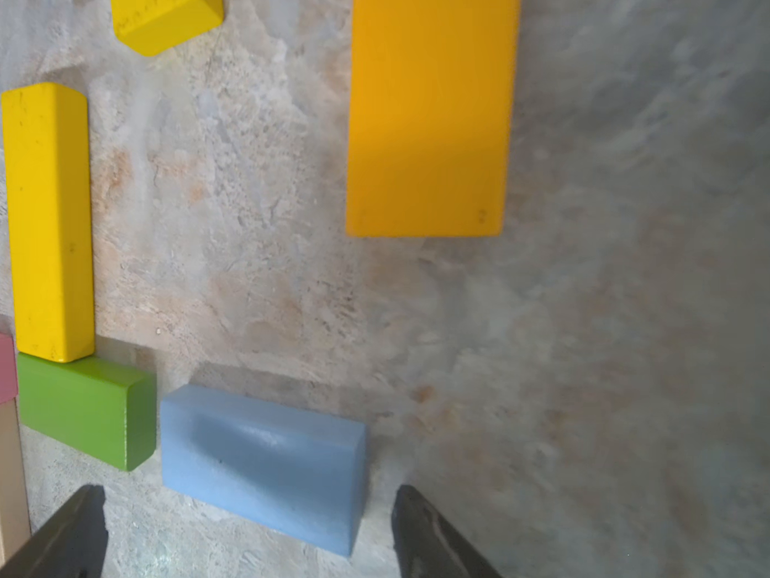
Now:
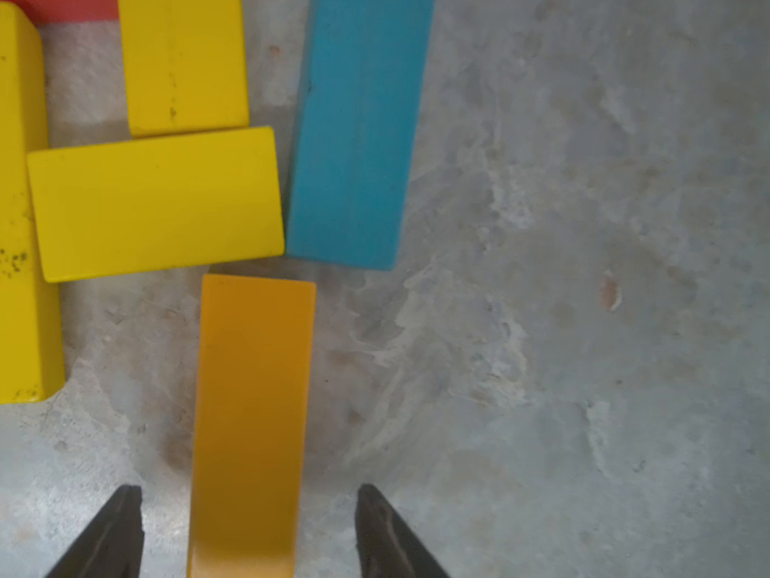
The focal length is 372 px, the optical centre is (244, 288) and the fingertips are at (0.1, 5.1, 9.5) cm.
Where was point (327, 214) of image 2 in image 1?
out of view
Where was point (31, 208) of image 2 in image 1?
out of view
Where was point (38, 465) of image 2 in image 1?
[206, 119]
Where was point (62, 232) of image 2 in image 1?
out of view
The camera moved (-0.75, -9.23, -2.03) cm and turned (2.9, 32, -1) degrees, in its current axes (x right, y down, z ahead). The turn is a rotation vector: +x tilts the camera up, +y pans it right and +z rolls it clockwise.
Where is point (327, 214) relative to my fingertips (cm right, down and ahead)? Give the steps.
Same point in image 1: out of view, so can't triangulate
Estimated depth ~ 9.9 cm
Right of the camera ~ 2.2 cm
Down from the camera ~ -1.8 cm
Offset = (right, down, depth) - fingertips = (2.2, -1.8, 9.9) - (0.1, 5.1, 9.5) = (2.1, -6.9, 0.4) cm
Would the fingertips close on that exact spot? no
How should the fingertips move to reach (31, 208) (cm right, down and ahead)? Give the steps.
Same point in image 1: out of view, so can't triangulate
Estimated depth ~ 9.5 cm
Right of the camera ~ -5.4 cm
Down from the camera ~ -1.9 cm
Offset = (right, down, depth) - fingertips = (-5.4, -1.9, 9.5) - (0.1, 5.1, 9.5) = (-5.5, -7.0, 0.0) cm
Would the fingertips close on that exact spot? no
